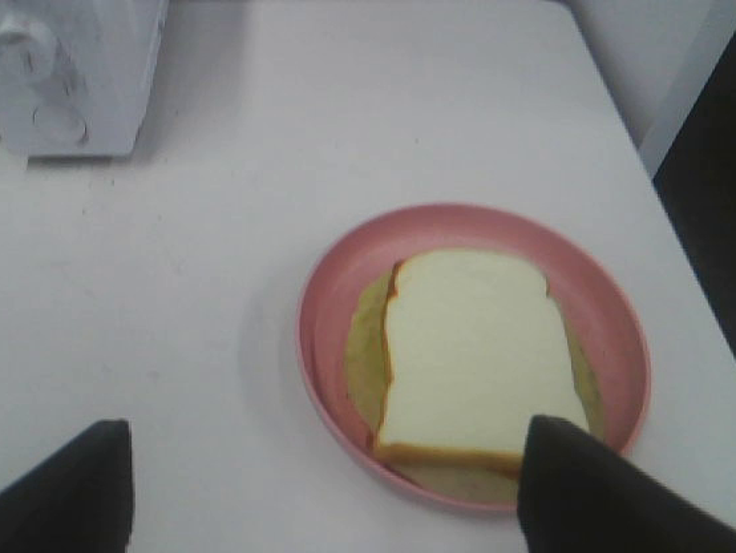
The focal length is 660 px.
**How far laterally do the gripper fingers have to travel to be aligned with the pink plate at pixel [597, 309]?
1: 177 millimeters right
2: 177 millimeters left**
1

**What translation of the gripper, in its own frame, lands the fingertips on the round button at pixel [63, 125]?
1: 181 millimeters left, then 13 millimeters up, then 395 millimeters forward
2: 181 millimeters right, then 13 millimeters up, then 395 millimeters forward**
1

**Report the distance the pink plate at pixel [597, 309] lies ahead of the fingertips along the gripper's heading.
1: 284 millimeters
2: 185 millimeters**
1

